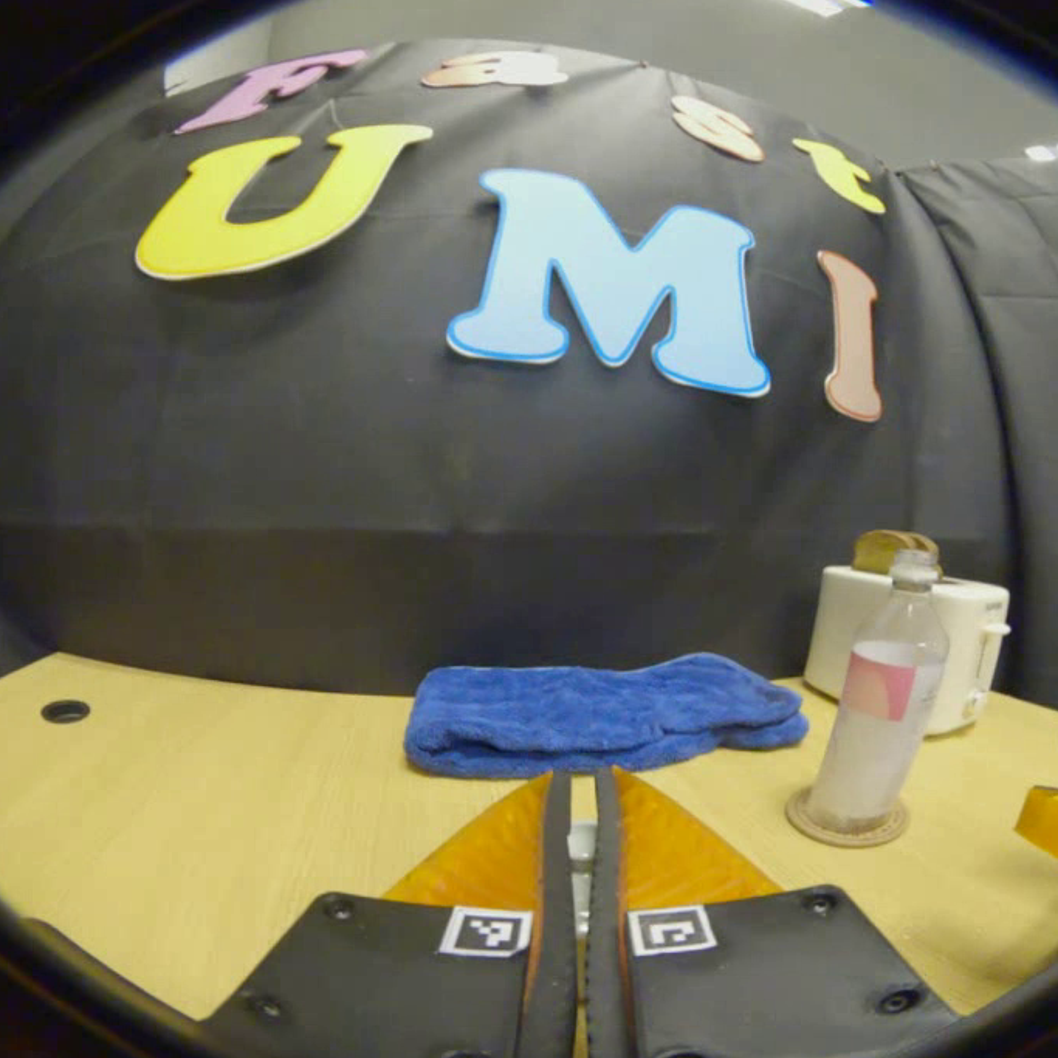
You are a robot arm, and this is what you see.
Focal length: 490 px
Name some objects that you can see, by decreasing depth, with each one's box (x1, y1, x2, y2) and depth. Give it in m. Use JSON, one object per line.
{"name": "blue letter M", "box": [448, 169, 770, 397], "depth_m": 0.453}
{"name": "white toaster", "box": [804, 565, 1010, 736], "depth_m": 0.348}
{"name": "blue towel", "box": [404, 654, 807, 778], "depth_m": 0.344}
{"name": "clear plastic bottle", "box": [804, 550, 950, 833], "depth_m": 0.223}

